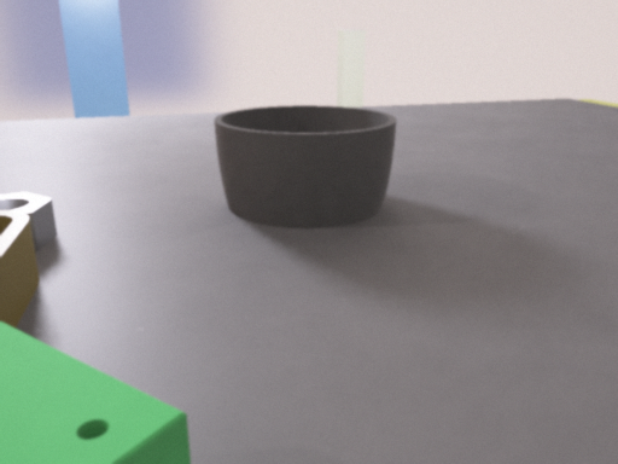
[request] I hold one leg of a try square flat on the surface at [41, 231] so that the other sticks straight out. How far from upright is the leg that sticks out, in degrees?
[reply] About 90 degrees.
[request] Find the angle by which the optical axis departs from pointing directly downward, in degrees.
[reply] About 70 degrees.
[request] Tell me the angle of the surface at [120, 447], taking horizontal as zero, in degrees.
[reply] About 1 degree.
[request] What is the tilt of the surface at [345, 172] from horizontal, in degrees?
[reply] About 86 degrees.
